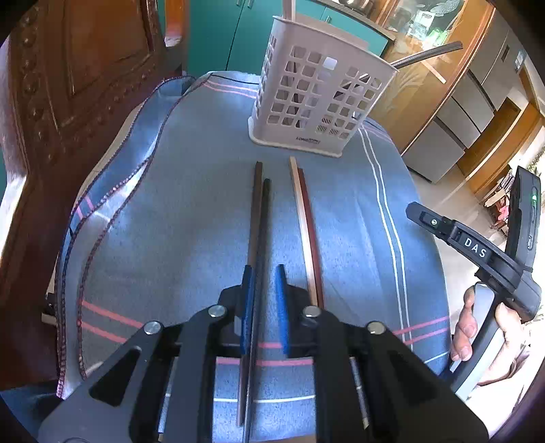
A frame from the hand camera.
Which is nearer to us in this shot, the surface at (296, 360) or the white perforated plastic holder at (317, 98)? The surface at (296, 360)
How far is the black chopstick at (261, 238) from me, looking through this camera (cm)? 17.6 centimeters
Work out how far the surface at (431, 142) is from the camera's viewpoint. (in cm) 107.5 centimeters
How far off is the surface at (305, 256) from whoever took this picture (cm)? 17.7 centimeters
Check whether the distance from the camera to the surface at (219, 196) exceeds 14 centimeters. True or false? True
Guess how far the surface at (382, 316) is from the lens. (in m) 0.159 meters
